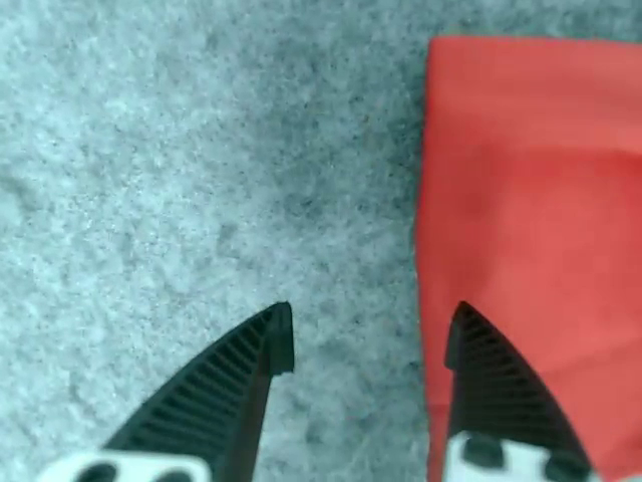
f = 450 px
- the spot at (234, 211) camera depth: 0.145 m
- viewer distance to the spot at (54, 73): 0.130 m
- the spot at (410, 388) depth from viewpoint: 0.169 m
- range to the spot at (85, 164): 0.139 m
